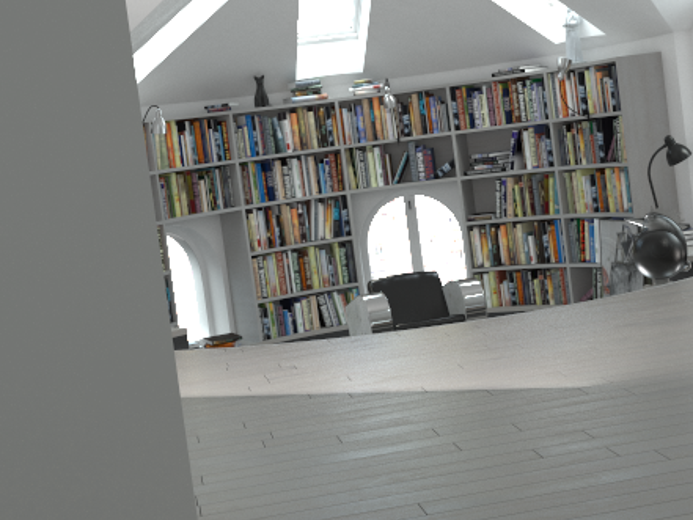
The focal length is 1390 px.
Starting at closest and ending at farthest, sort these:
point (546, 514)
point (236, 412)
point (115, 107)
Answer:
point (115, 107) → point (546, 514) → point (236, 412)

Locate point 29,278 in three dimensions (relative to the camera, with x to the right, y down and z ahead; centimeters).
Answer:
(-73, 4, 325)

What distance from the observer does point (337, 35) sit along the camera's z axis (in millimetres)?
11645

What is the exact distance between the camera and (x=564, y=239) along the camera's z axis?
10988mm

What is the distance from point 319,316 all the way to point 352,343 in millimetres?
4610

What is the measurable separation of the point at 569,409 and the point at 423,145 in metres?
6.90

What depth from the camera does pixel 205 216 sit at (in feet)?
35.9

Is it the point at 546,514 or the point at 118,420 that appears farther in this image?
the point at 546,514

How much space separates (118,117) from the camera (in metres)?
3.25

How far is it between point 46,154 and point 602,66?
307 inches

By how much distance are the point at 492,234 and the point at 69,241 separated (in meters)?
8.37

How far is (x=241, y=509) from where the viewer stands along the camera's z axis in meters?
4.15

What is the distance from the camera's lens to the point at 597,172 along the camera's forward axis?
10.6m

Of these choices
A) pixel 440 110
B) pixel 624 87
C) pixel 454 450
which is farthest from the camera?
pixel 440 110

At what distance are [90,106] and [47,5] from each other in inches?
9.8

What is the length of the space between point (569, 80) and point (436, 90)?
1.41m

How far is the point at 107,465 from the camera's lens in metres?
3.31

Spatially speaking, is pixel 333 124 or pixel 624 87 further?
pixel 333 124

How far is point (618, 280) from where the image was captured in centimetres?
1030

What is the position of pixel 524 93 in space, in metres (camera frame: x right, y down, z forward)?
(1.42, -1.34, 11.10)

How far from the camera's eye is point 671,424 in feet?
14.7

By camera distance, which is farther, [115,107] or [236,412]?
[236,412]

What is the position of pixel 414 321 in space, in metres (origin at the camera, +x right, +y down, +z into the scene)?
(0.47, 0.43, 9.75)
